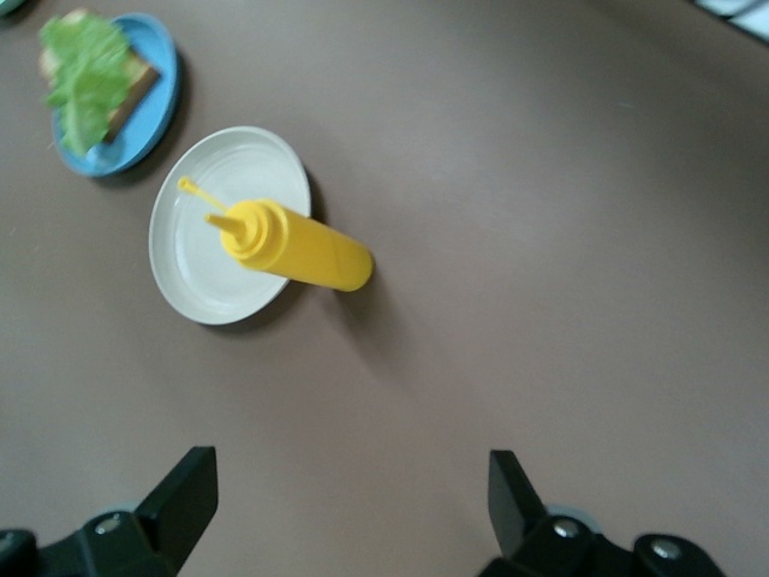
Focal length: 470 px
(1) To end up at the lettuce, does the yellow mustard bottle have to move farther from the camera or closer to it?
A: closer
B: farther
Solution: B
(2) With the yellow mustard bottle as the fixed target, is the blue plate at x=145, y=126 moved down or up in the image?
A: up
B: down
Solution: B
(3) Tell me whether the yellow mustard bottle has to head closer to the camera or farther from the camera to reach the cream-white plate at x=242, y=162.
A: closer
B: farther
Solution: B
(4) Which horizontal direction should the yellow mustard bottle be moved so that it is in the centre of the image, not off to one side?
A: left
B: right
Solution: B
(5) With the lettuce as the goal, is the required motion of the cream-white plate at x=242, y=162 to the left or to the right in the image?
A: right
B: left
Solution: B
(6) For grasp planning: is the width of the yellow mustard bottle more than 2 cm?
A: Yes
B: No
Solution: A
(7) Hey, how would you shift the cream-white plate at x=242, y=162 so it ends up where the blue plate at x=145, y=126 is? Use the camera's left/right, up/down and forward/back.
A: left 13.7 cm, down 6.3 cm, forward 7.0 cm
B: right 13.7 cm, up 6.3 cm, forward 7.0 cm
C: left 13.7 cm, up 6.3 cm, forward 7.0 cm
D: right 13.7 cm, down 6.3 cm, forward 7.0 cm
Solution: C
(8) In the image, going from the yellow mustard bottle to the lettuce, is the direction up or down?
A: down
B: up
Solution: B
